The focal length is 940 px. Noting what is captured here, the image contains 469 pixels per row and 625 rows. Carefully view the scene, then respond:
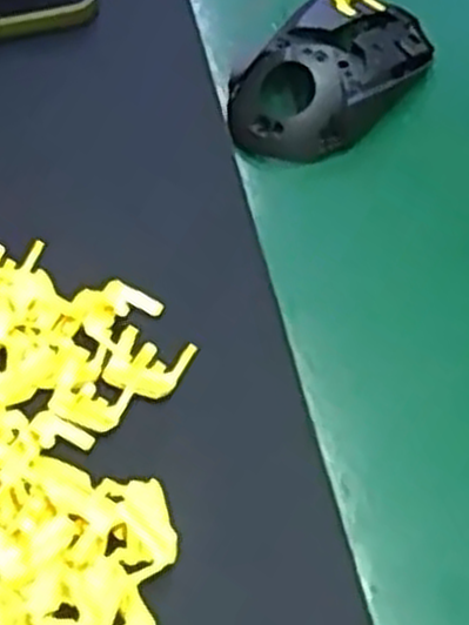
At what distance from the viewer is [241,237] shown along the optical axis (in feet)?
1.371

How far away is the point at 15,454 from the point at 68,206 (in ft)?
0.507

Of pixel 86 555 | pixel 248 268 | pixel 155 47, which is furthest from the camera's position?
pixel 155 47

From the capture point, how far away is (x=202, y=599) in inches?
12.93

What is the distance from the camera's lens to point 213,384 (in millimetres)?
370

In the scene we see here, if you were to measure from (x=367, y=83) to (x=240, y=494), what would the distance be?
0.664 feet

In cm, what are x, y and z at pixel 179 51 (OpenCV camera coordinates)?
(-2.7, -13.1, 46.1)

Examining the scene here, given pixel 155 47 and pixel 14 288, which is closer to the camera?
pixel 14 288

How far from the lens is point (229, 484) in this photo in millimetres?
349

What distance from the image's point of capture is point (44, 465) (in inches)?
13.44

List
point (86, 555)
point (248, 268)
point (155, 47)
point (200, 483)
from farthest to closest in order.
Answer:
point (155, 47) → point (248, 268) → point (200, 483) → point (86, 555)

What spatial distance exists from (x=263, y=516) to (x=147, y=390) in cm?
6.3

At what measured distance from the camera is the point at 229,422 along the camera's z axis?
36.3 centimetres

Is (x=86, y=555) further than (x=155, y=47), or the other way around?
(x=155, y=47)

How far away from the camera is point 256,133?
434mm

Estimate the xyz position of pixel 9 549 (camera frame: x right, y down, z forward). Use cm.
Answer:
(-7.4, 7.7, 31.0)

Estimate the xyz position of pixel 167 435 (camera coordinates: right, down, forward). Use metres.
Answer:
(-0.025, 0.046, 0.356)

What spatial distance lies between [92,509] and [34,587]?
31 millimetres

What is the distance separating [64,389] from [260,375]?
77 mm

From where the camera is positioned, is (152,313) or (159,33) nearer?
(152,313)

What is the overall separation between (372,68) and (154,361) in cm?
18.1

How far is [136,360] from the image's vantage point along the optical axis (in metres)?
0.363

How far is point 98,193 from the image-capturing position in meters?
0.454
